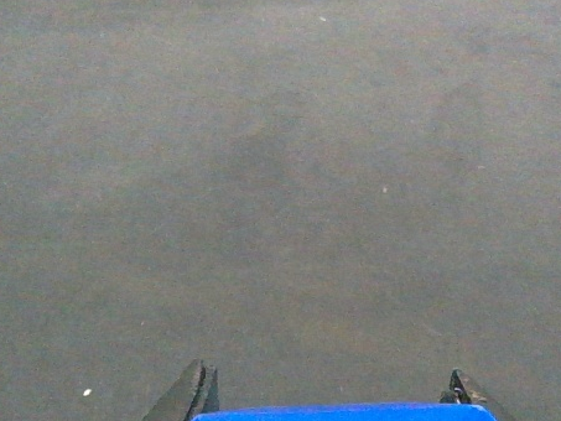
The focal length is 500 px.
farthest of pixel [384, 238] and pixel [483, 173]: pixel [483, 173]
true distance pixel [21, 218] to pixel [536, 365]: 43.8 cm
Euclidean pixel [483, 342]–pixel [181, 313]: 21.7 cm
